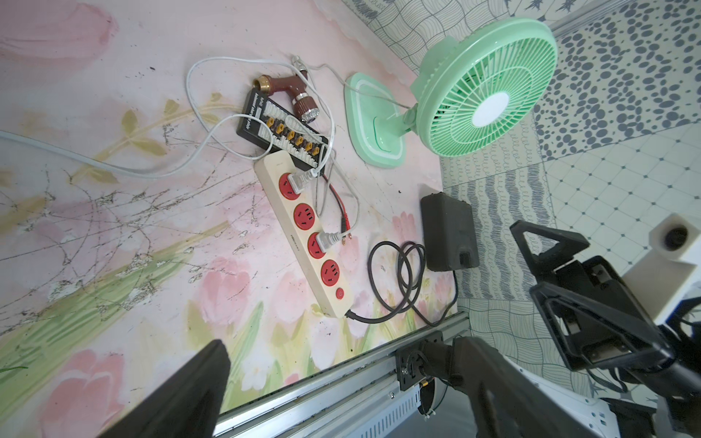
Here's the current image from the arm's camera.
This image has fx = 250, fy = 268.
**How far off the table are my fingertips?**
Roughly 24.5 centimetres

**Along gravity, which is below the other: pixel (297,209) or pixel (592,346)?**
Pixel (297,209)

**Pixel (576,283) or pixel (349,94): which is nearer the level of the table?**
Pixel (349,94)

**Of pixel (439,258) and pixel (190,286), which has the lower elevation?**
Pixel (190,286)

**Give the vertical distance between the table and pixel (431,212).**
Roughly 2.9 centimetres

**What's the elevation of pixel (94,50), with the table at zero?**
Roughly 0.0 centimetres

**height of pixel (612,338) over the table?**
Roughly 31.8 centimetres

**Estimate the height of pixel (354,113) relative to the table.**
Roughly 2.0 centimetres

